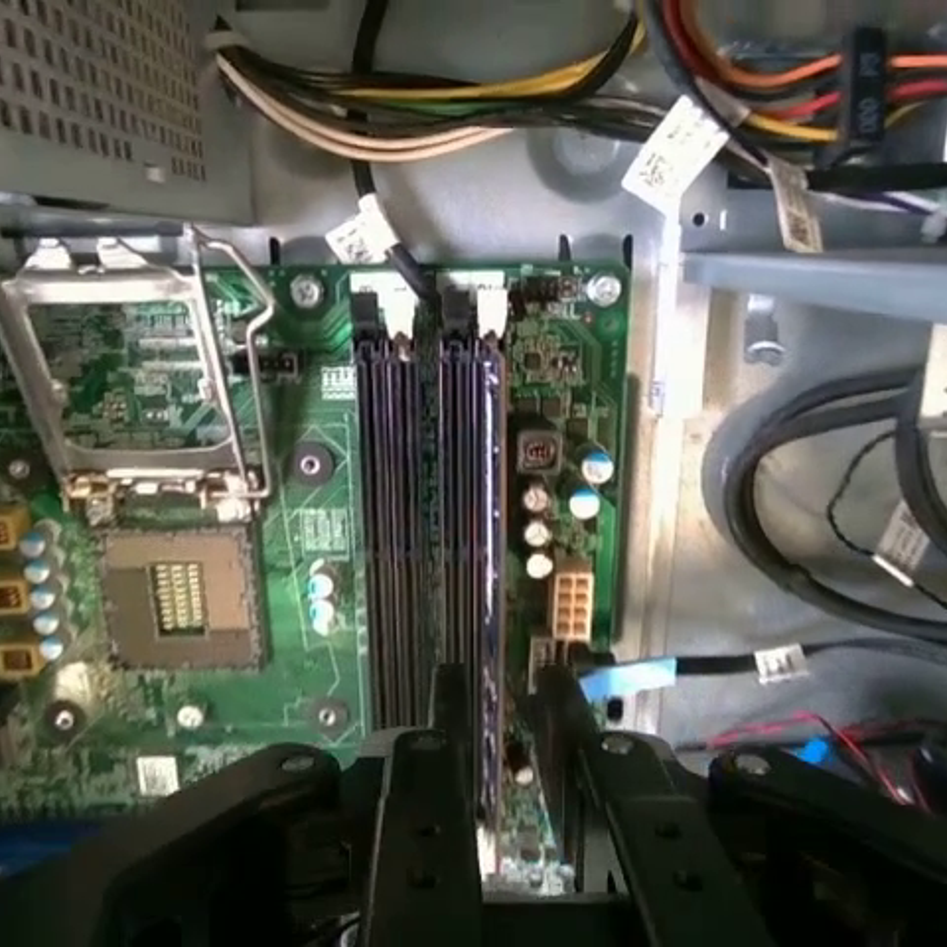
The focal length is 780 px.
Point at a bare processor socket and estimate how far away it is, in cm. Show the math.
Position in the image: (174, 590)
Endpoints: (105, 601), (257, 598)
Size in pixels = √((257 - 105)² + (601 - 598)²) = 152 px
Actual size ≈ 4.1 cm
Depth = focal length × actual size / size in pixels = 780 × 4.1 / 152 = 21.0 cm
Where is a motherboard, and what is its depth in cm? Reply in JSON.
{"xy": [174, 454], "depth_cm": 19.1}
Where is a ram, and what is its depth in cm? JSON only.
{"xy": [492, 573], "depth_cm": 19.0}
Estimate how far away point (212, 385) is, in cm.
17.8
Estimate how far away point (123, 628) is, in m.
0.21
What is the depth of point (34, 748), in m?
0.22
